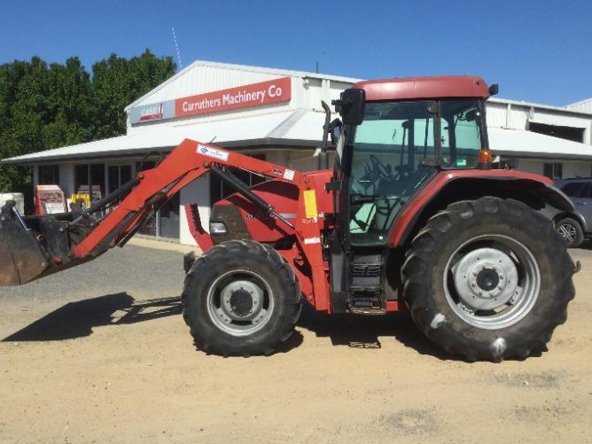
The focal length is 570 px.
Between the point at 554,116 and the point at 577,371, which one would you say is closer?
the point at 577,371

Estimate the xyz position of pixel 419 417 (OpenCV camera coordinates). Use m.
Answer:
(0.90, 1.42, 4.14)

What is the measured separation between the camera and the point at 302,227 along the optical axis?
18.5 ft

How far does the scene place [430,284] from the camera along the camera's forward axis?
5.06 metres

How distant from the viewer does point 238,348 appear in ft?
17.6

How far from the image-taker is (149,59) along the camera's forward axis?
35626 millimetres

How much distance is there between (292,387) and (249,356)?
0.81 metres

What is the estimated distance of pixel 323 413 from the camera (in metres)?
4.22

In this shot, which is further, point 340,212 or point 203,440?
point 340,212

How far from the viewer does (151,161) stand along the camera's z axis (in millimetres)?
15720

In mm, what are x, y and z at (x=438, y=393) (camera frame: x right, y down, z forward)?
(1137, 1367, 4567)

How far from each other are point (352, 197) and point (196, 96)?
13.3 m

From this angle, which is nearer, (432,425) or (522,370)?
(432,425)

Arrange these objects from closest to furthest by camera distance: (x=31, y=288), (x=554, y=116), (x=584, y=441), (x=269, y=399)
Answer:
(x=584, y=441), (x=269, y=399), (x=31, y=288), (x=554, y=116)

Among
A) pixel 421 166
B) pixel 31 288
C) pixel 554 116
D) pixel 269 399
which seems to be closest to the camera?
pixel 269 399

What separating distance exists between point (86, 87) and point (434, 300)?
97.8ft

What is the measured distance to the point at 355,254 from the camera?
5.42m

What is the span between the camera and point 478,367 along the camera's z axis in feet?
16.8

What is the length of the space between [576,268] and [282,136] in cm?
737

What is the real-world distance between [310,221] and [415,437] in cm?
240

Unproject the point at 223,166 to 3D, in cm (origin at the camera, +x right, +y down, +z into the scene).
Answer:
(-76, -59, 601)

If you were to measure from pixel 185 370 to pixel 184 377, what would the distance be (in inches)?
7.0

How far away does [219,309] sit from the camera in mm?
5529
